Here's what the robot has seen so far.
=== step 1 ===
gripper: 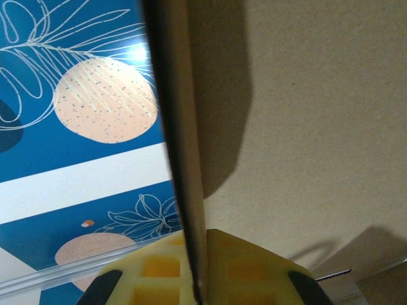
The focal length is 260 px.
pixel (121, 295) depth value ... 2.1 in
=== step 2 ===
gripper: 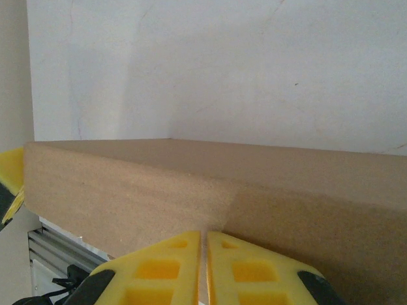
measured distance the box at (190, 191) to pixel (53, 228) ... 22.7 in
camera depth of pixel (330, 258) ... 3.0 in
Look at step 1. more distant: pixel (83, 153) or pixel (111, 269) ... pixel (83, 153)
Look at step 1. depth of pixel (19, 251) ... 26.2 in
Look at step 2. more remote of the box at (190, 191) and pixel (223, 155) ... pixel (223, 155)
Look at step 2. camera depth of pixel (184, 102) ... 11.9 in
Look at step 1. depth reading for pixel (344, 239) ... 6.3 in
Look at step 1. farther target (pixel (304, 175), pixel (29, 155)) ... pixel (29, 155)
